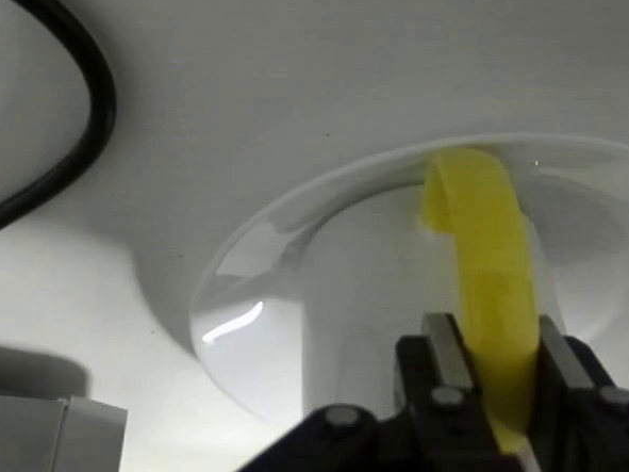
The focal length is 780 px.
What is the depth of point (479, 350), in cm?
15.6
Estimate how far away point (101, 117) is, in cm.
19.6
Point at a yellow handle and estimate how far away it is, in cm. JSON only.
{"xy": [470, 210], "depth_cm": 17.3}
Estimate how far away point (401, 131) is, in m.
0.21
